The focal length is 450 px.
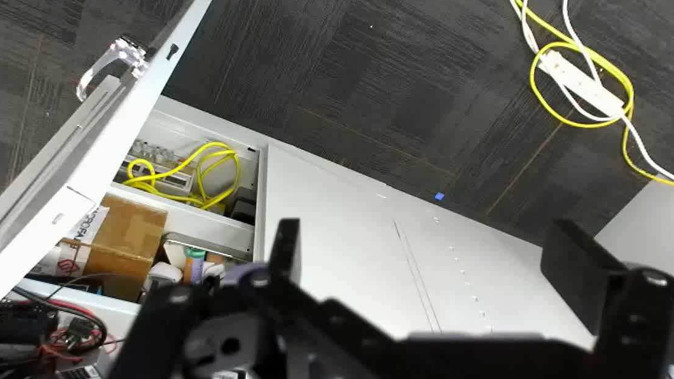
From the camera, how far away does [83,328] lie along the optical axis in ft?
2.44

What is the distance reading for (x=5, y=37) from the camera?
121.0 cm

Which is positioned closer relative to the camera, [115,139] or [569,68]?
[115,139]

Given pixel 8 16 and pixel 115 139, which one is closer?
pixel 115 139

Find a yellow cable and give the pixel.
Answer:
(224, 188)

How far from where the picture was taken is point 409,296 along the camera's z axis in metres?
1.13

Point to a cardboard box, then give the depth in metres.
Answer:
(126,238), 0.921 metres

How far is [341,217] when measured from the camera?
4.214 feet

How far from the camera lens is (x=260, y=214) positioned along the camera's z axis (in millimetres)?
1088

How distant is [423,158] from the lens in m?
1.62

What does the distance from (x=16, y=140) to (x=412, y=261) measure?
4.101 ft

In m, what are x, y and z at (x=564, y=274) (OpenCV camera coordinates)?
(0.074, 0.028, 0.146)

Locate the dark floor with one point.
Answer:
(332, 53)

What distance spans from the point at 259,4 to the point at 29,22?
61.4 cm

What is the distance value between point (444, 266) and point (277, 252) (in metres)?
1.29

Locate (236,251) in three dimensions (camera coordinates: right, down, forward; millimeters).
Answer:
(-252, 155, 1125)

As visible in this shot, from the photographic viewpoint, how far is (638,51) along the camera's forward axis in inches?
58.64

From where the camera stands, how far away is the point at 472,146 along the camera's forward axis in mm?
1619

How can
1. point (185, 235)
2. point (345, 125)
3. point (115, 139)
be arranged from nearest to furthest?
point (115, 139), point (185, 235), point (345, 125)

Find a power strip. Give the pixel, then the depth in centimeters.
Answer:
(580,85), 152.8 centimeters

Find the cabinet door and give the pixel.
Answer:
(72, 155)

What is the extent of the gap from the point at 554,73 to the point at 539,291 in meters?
0.74
